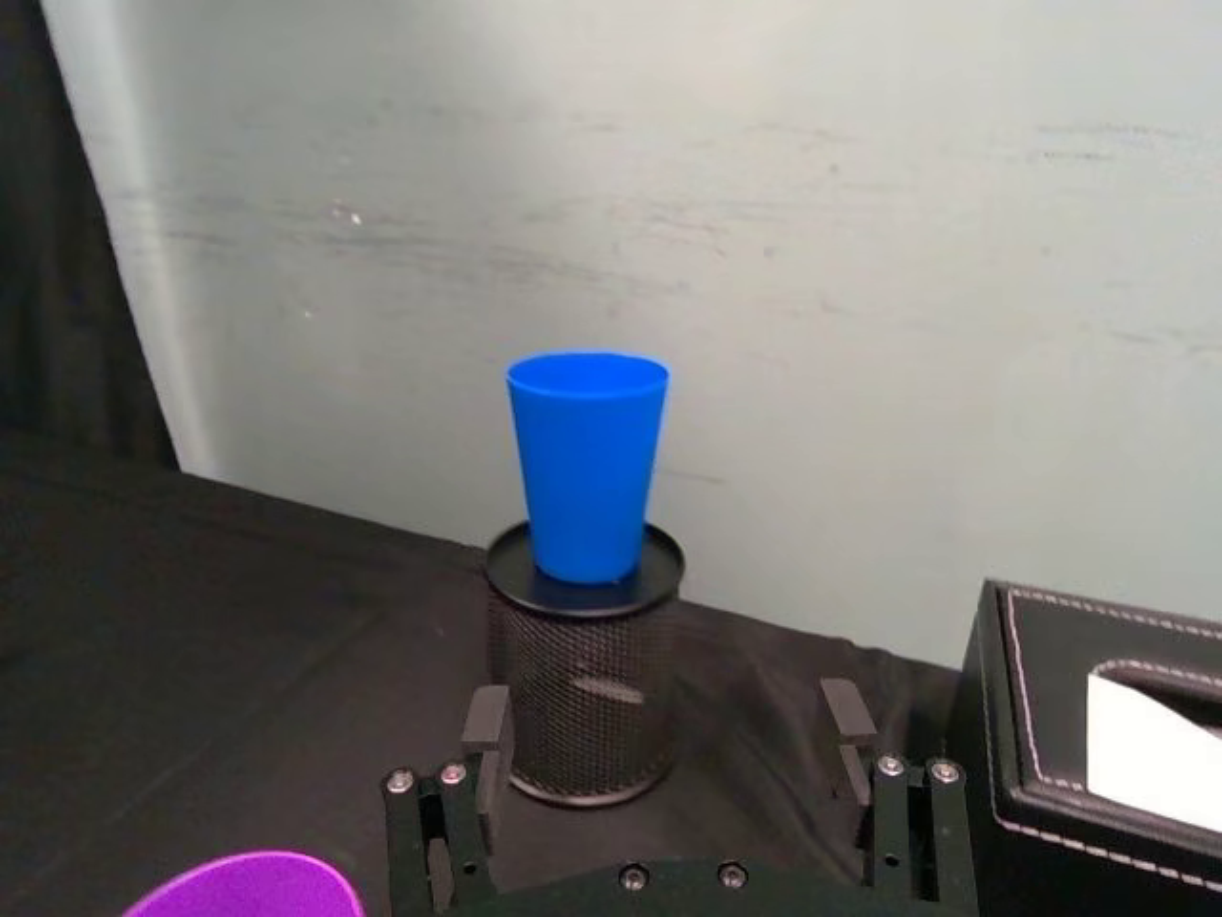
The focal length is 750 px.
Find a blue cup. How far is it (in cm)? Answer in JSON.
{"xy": [587, 409], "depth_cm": 26.0}
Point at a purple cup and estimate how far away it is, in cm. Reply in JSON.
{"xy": [270, 883], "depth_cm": 19.4}
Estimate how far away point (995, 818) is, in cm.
20.7
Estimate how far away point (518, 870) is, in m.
0.284
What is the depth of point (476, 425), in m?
0.847
